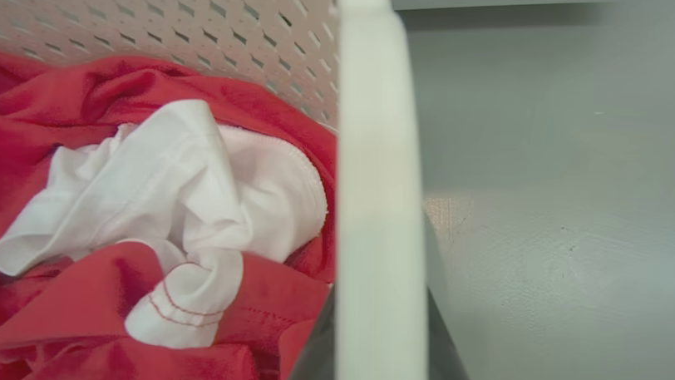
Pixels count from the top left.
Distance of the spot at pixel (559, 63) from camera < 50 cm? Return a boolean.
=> True
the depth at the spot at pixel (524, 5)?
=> Depth: 23.7 cm.
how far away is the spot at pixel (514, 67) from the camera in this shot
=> Estimated at 23.1 cm.
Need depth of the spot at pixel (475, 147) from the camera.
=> Somewhere near 22.7 cm.
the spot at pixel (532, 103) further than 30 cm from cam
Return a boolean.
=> False
